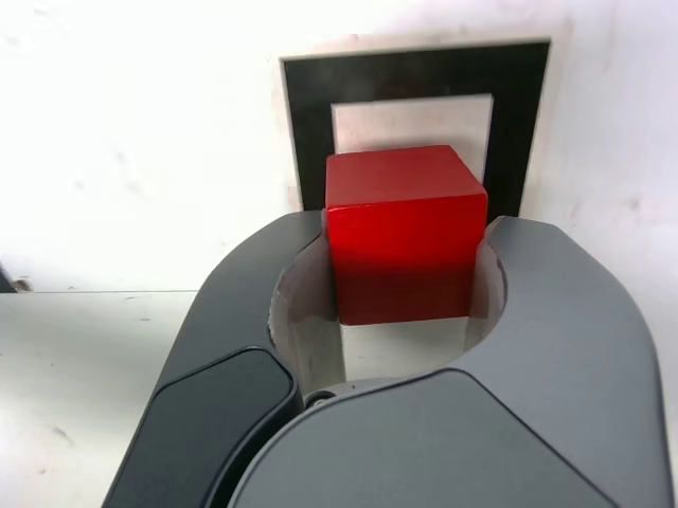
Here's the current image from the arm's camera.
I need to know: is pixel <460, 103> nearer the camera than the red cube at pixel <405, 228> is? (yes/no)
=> no
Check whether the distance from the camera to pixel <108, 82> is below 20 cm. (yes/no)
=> yes
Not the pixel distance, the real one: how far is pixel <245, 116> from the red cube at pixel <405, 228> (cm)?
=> 9.7 cm
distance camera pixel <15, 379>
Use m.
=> 0.278 m
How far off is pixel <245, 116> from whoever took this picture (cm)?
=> 16.7 cm
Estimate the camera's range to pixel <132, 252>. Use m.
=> 0.210 m
